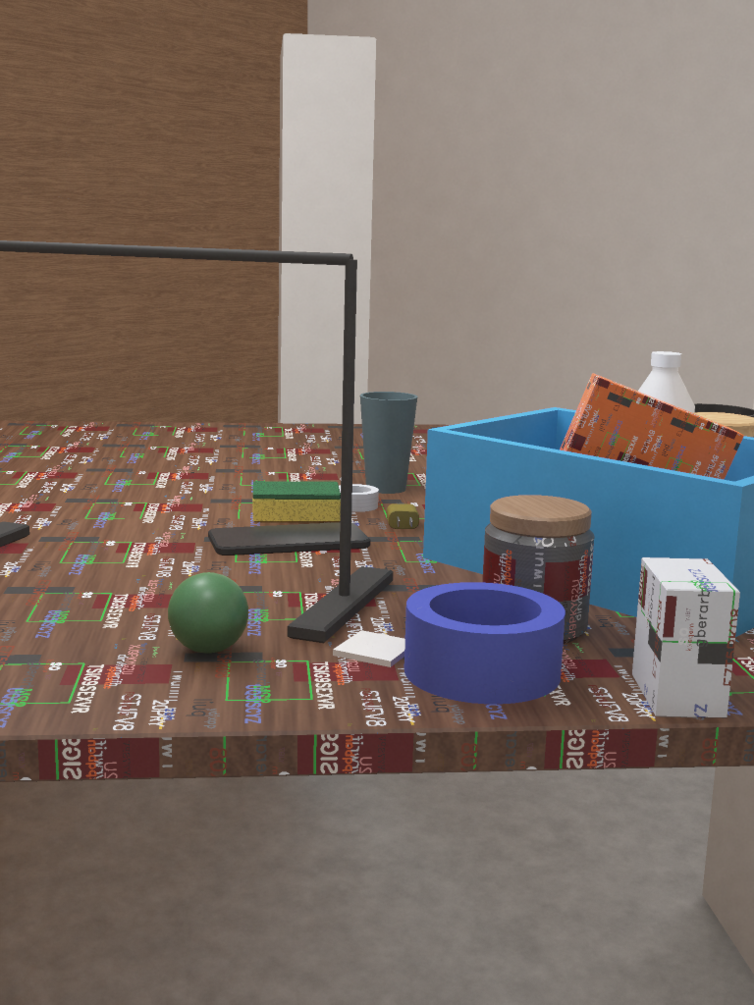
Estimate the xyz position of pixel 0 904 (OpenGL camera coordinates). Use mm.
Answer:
(-628, -670, -1943)

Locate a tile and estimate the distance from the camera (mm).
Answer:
(372, 649), 829 mm

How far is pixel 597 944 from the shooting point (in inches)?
73.94

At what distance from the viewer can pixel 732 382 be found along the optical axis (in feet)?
12.01

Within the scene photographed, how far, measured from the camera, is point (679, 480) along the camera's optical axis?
0.88 m

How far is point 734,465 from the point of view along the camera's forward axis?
3.447 feet

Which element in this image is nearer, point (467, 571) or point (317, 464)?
point (467, 571)

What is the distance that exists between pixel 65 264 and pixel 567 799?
8.221 feet

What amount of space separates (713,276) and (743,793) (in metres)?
2.19

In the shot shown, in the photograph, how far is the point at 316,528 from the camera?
113.1 centimetres

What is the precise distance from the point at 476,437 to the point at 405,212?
3.52 m

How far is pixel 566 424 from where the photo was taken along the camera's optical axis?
1.17 meters

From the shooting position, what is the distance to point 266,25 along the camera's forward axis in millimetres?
4365

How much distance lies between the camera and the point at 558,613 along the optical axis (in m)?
0.78

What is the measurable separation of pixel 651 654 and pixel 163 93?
12.315ft

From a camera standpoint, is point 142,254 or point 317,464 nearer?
point 142,254

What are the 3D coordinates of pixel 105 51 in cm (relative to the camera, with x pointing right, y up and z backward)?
(-89.7, 149.1, -385.0)

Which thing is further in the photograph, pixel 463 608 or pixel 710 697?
pixel 463 608
